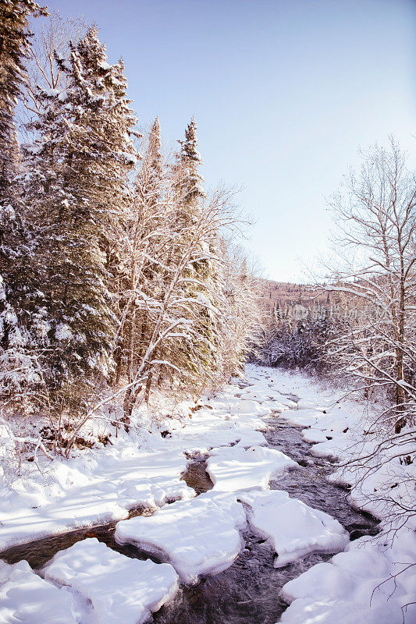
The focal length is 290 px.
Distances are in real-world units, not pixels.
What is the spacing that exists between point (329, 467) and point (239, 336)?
1212cm

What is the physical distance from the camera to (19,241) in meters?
7.55

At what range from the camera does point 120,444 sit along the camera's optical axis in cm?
898

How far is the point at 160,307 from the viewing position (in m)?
10.8

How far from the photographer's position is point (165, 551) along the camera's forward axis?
191 inches

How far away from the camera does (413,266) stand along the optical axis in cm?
830

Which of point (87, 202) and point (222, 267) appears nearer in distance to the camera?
point (87, 202)

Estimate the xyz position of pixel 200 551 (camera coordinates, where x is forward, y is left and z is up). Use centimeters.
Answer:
(484, 12, -402)

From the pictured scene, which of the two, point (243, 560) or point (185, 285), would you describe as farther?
point (185, 285)

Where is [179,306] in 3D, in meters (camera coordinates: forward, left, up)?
(10.80, 1.05, 0.22)

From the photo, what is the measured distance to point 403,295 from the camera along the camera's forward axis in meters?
8.48

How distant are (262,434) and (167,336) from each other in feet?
20.5

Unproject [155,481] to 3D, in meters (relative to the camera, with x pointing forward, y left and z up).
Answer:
(7.23, 1.31, -4.26)

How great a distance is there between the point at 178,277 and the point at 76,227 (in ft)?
13.0

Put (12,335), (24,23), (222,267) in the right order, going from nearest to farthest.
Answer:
(12,335) → (24,23) → (222,267)

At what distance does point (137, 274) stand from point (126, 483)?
256 inches

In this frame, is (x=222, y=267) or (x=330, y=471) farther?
(x=222, y=267)

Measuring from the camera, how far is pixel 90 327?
8.20 m

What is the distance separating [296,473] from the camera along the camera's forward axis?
8477 mm

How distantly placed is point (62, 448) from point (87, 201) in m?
6.84

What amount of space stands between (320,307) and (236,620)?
53.5 m

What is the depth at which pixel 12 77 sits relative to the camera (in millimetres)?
7918

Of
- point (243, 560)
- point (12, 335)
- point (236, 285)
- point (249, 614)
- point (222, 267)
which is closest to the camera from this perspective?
point (249, 614)
